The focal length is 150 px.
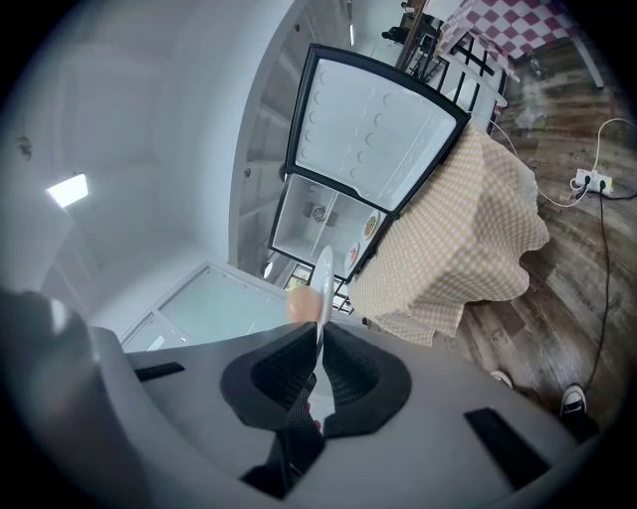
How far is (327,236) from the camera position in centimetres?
88.8

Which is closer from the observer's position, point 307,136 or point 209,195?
point 307,136

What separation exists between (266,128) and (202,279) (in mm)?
3418

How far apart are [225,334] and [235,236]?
126.6cm

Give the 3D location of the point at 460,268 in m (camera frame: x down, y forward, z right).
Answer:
(0.037, 0.247, 0.290)

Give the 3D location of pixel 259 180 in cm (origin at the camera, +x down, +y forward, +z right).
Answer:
(-187.9, 361.1, -163.9)

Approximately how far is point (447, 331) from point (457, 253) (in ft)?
0.908

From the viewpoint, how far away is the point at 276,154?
368.0cm

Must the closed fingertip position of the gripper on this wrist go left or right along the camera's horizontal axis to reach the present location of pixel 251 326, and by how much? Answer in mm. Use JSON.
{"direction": "left", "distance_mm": 741}

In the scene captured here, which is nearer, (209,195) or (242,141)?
(242,141)

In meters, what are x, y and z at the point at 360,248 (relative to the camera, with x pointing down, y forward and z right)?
(-0.015, 0.714, 0.192)

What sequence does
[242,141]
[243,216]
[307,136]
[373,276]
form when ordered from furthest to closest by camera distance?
1. [243,216]
2. [242,141]
3. [373,276]
4. [307,136]

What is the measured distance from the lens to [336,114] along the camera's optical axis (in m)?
0.339

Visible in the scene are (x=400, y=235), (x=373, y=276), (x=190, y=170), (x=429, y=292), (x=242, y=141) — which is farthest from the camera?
(x=190, y=170)

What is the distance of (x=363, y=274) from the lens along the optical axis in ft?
2.376

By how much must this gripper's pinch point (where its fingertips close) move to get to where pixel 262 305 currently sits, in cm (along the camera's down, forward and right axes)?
(60.9, 158.9, -70.6)

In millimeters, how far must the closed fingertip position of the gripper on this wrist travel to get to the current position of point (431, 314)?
409

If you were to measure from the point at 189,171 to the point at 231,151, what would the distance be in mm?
794

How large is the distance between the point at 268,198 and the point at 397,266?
461.7cm

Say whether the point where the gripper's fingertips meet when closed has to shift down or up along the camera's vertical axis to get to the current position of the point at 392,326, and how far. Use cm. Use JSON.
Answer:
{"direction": "down", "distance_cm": 22.8}

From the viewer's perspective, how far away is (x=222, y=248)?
189.1 centimetres

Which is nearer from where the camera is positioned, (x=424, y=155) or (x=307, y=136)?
(x=424, y=155)

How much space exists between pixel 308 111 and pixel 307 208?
509mm

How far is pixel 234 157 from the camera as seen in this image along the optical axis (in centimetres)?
128.0

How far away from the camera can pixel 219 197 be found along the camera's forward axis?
153.1 centimetres

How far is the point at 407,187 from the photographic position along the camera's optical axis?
1.341 ft

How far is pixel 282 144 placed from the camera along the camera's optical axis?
363.8 centimetres
